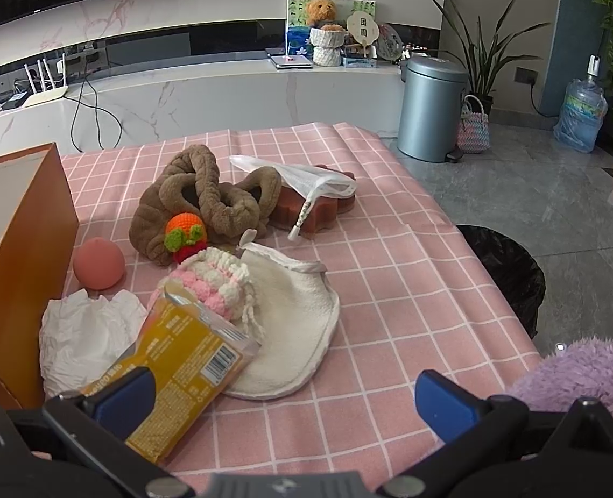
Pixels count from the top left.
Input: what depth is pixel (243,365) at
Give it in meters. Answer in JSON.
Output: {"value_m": 0.306}
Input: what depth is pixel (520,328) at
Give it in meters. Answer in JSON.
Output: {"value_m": 0.359}
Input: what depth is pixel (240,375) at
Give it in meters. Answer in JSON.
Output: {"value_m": 0.304}
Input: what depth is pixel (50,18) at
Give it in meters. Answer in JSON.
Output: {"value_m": 1.262}
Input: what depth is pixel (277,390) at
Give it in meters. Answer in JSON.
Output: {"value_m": 0.296}
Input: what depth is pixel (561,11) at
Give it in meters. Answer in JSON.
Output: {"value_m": 1.601}
